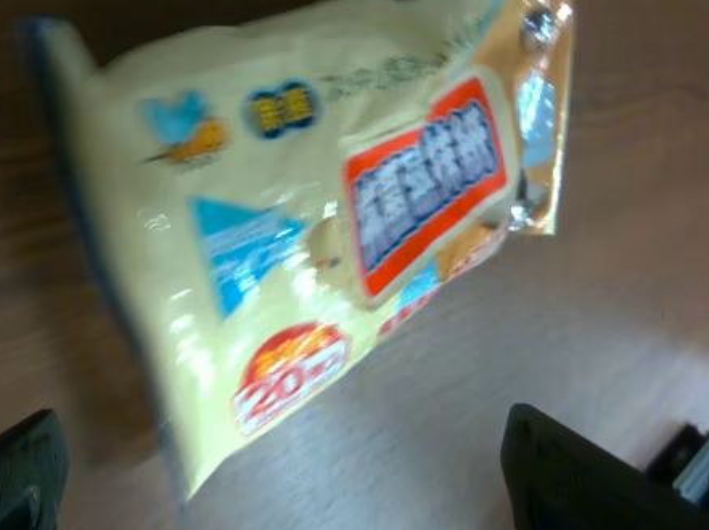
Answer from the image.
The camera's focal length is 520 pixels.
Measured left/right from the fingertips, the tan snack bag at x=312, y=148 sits 0.7 cm right.
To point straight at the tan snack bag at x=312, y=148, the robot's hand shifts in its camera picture up.
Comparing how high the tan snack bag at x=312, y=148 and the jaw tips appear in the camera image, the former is higher.
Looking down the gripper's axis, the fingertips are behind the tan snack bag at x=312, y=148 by 5.9 cm.
